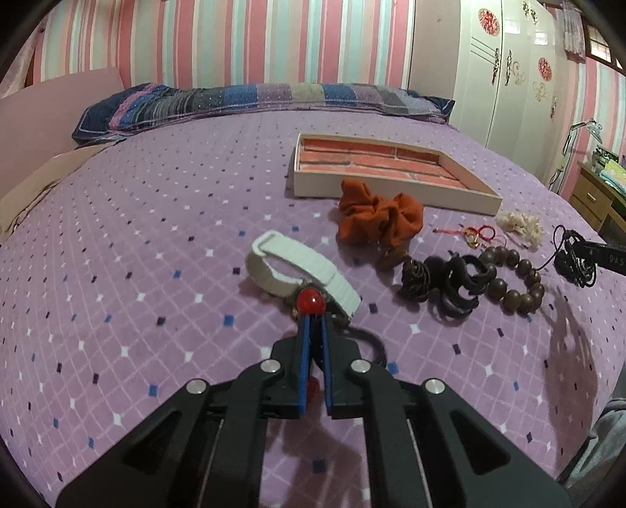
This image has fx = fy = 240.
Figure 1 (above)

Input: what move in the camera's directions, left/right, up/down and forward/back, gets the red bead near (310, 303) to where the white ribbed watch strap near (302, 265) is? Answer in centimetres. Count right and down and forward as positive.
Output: [-0.6, -1.8, 2.6]
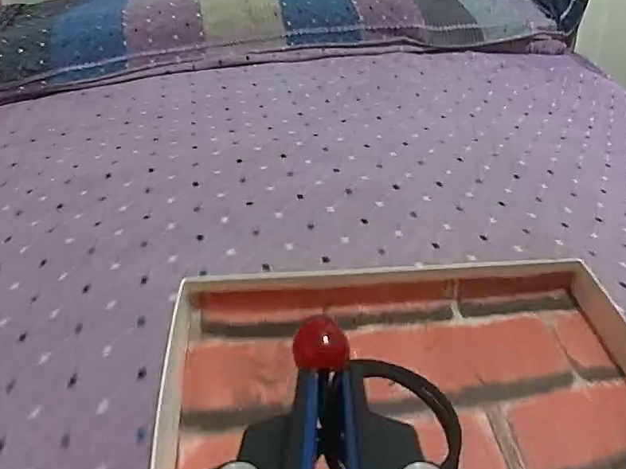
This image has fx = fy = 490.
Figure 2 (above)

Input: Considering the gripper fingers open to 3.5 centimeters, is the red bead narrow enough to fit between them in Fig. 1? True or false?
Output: True.
